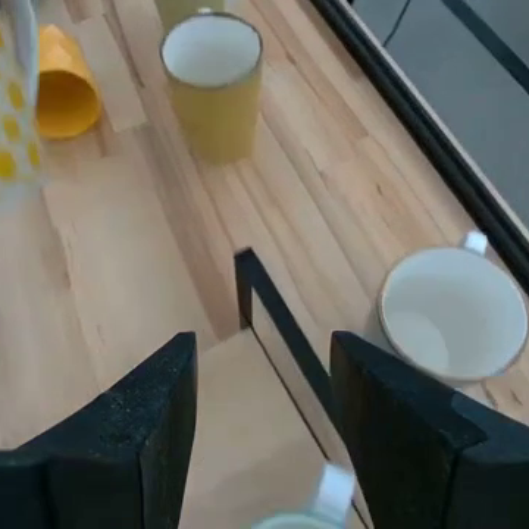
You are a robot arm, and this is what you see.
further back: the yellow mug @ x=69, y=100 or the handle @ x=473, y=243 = the yellow mug
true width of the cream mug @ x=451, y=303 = 9 cm
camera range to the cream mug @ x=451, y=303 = 32 cm
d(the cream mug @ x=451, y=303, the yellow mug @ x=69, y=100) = 45 cm
